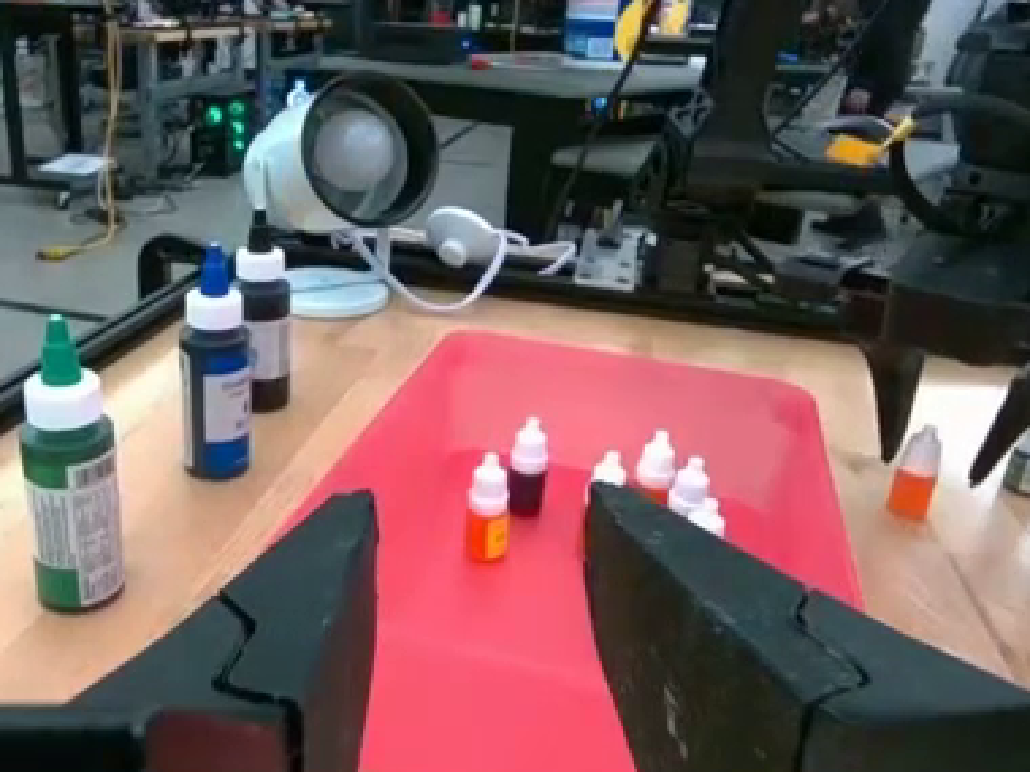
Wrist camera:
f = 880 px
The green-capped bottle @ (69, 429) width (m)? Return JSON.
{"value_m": 0.032}
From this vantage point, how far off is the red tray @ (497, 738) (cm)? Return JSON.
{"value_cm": 26.3}
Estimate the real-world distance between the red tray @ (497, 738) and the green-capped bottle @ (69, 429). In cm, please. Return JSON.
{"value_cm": 18.2}
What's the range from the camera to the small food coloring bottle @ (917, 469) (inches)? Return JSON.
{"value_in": 17.5}
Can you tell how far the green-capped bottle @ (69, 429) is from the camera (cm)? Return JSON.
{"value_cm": 31.9}
